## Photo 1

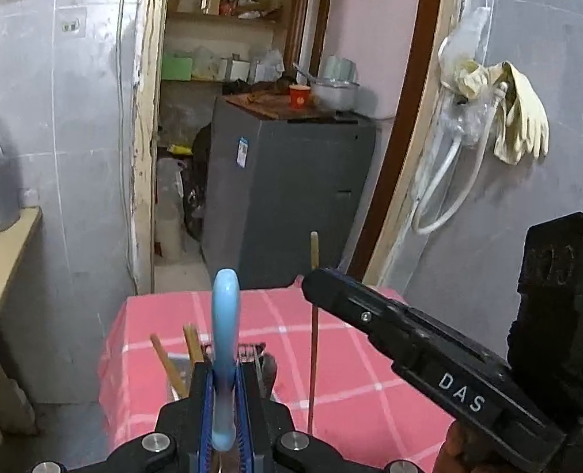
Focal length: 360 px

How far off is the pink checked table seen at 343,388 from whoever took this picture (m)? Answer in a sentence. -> The estimated depth of the pink checked table seen at 343,388 from the camera is 0.4 m.
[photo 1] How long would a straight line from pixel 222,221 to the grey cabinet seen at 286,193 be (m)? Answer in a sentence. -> Measured point to point, pixel 222,221 and the grey cabinet seen at 286,193 are 0.4 m apart.
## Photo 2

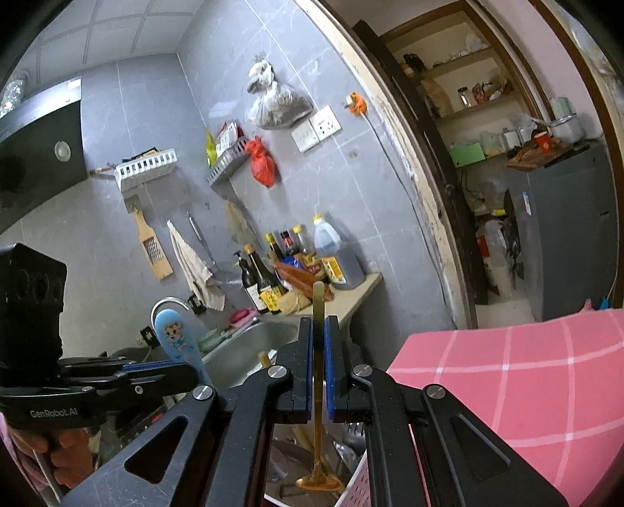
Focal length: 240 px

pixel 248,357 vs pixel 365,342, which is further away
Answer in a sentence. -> Between pixel 248,357 and pixel 365,342, the object deeper in the scene is pixel 365,342.
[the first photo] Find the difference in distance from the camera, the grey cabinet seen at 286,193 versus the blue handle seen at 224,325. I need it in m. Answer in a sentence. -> Taking the blue handle seen at 224,325 as the reference, the grey cabinet seen at 286,193 is farther away by 1.2 m.
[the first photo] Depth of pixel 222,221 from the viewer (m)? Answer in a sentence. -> From where the picture was taken, pixel 222,221 is about 1.5 m away.
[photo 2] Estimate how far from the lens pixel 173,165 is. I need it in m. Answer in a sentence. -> The depth of pixel 173,165 is 0.8 m.
